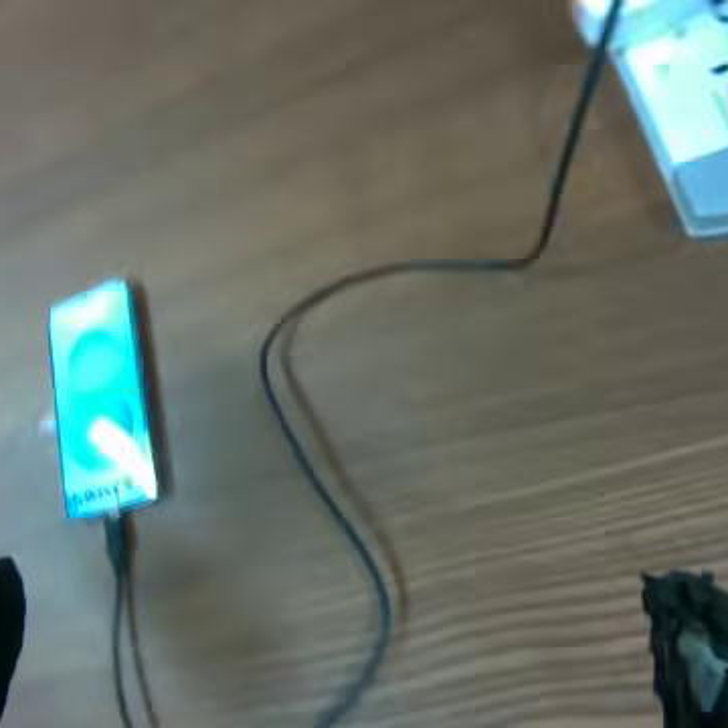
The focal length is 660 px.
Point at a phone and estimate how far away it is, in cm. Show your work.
Position in the image: (100, 362)
Endpoints: (95, 285), (115, 515)
Span in pixels = sqrt((115 - 95)^2 + (515 - 285)^2) = 231 px
Physical span ≈ 15.0 cm
Depth = focal length * physical span / span in pixels = 660 * 15.0 / 231 = 42.9 cm
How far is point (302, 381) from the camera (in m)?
0.374
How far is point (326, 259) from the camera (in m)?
0.387
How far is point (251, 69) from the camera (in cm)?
44.0
